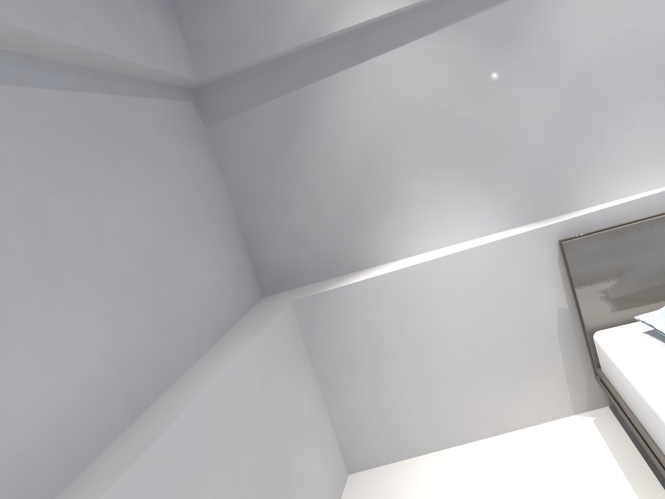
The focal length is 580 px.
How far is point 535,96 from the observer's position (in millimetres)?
2593

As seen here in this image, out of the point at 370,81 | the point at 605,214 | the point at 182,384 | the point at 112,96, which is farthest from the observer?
the point at 370,81

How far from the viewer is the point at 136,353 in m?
1.78

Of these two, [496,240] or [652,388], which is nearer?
[652,388]

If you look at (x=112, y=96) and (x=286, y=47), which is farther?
(x=286, y=47)

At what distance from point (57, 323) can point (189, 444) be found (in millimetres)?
488

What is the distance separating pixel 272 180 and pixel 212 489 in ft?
5.20

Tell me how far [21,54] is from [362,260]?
171 centimetres

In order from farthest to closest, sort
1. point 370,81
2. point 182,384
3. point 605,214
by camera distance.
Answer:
point 370,81 → point 605,214 → point 182,384

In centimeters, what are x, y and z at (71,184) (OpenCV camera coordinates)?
(-77, -19, 170)

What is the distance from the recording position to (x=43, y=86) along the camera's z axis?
1.70 metres

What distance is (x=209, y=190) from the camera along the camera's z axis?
269cm

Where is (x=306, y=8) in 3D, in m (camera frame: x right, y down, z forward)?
(-0.12, -1.08, 2.59)

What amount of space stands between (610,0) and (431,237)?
4.19 ft

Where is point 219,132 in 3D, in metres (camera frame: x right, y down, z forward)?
(-0.56, -0.58, 2.86)

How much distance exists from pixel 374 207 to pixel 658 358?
53.3 inches

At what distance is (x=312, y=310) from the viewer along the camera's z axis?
8.76 ft

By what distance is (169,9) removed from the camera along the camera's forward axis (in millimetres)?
2601

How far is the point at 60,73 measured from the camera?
5.89ft

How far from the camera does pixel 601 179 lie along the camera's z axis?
2613mm

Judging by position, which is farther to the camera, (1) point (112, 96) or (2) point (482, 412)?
(2) point (482, 412)

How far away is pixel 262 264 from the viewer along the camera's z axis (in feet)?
9.69

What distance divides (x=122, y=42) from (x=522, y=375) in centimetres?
218
